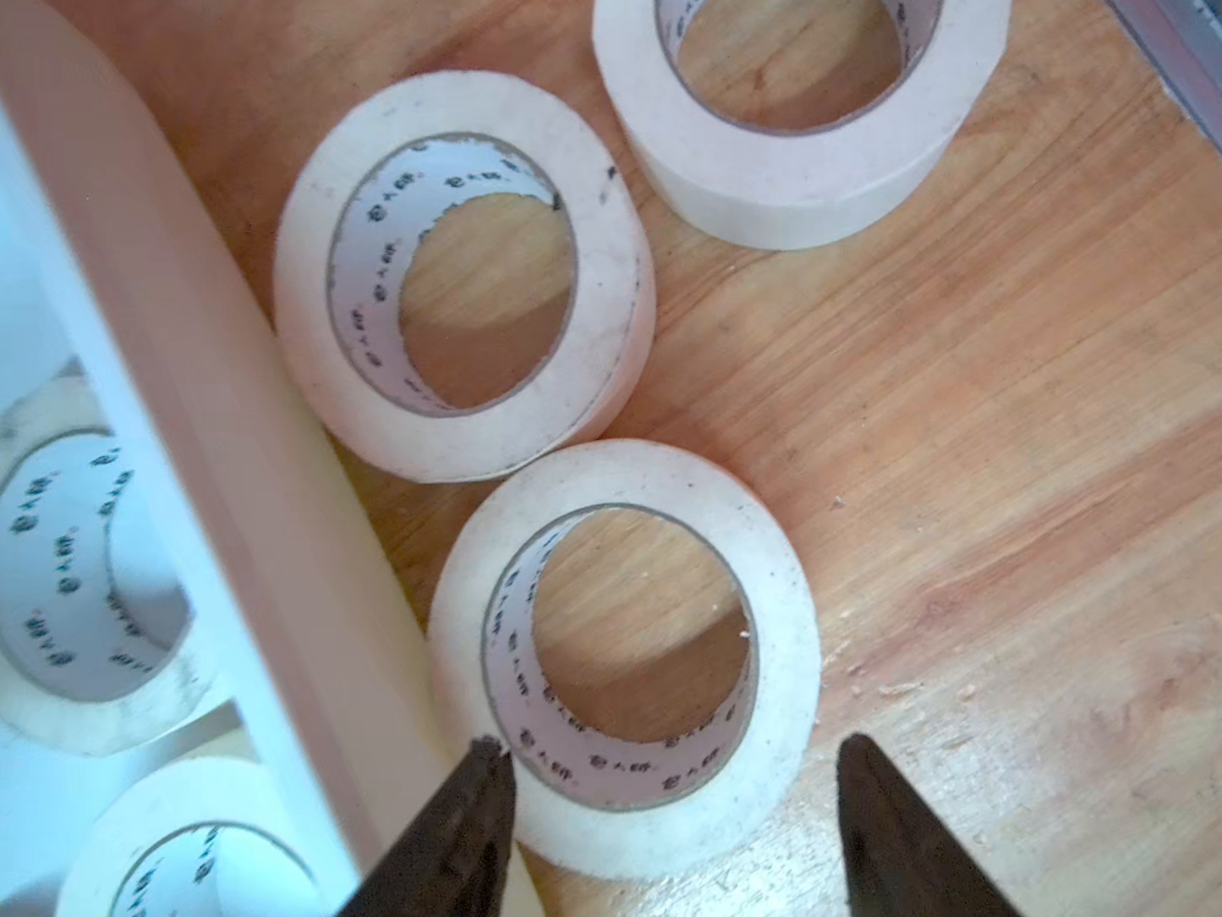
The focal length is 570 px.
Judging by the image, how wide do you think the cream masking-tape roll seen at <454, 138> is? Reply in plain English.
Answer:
The width across the cream masking-tape roll seen at <454, 138> works out to 0.115 meters.
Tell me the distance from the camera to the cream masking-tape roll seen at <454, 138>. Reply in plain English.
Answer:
Measured from the camera, the cream masking-tape roll seen at <454, 138> is 0.175 meters away.
